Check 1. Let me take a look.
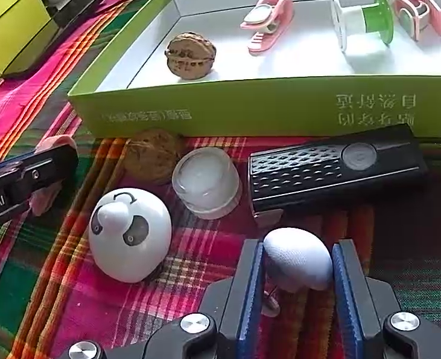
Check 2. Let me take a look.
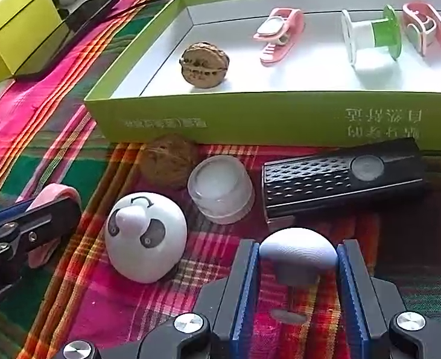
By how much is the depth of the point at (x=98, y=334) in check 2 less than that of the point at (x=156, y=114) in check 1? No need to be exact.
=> 35 mm
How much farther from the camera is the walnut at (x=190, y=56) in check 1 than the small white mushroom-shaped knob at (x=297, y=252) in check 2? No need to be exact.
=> 105 mm
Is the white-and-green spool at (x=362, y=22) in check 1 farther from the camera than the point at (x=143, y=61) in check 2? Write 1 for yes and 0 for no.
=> 0
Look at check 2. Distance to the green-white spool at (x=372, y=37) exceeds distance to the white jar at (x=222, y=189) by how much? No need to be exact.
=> 30 mm
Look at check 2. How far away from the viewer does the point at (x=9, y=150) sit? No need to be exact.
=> 296 mm
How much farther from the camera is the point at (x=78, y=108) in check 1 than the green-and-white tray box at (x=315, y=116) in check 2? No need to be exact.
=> 48 mm
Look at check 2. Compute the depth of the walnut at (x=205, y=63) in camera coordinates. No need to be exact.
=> 226 mm
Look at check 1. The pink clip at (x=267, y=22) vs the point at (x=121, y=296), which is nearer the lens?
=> the point at (x=121, y=296)
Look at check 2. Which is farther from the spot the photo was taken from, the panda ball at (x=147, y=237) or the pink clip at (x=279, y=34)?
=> the pink clip
